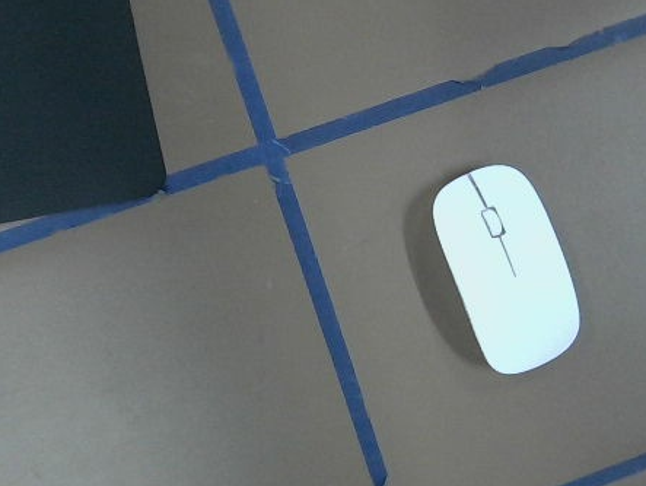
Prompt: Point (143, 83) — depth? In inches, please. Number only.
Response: 13.5

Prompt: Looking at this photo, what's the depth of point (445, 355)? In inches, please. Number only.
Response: 14.7

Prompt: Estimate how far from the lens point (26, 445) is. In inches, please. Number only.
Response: 14.0

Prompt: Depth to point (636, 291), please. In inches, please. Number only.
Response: 14.9

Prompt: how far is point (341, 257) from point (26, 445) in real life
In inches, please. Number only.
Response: 7.7

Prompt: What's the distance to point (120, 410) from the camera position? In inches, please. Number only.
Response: 14.2

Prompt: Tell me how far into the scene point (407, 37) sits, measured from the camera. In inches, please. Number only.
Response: 13.9

